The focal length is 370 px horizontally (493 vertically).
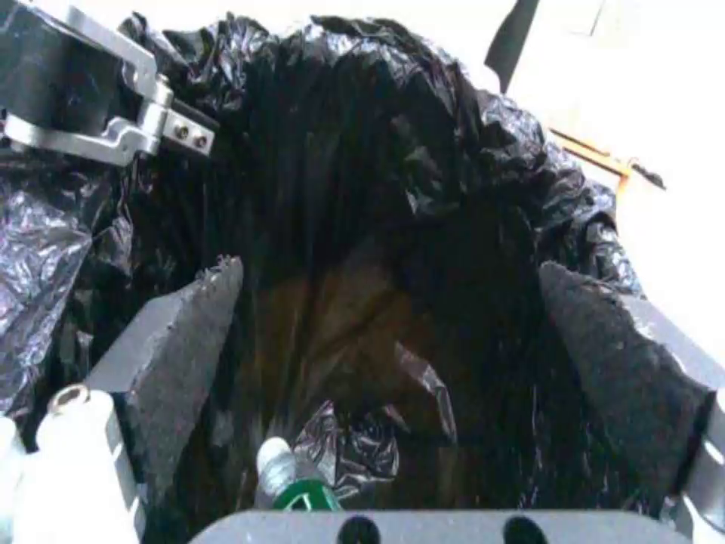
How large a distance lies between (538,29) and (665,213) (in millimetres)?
593

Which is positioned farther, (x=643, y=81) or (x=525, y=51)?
(x=525, y=51)

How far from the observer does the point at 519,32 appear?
119.8 cm

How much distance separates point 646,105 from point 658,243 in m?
0.287

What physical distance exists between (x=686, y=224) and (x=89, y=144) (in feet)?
3.988

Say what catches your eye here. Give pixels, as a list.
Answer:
- bottle (291, 484)

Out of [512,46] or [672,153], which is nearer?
[672,153]

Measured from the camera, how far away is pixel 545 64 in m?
1.196

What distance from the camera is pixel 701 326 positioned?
903 millimetres

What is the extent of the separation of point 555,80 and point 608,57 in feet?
0.478

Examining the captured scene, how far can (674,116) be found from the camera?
3.127 feet

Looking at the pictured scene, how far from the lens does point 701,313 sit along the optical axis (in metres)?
0.903

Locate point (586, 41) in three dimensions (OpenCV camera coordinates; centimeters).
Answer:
(67.5, -52.8, 110.8)

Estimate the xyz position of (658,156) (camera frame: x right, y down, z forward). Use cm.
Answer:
(78.5, -23.4, 97.4)

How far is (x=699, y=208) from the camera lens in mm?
912

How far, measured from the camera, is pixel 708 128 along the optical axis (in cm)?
90.4

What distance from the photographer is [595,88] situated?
1088 mm
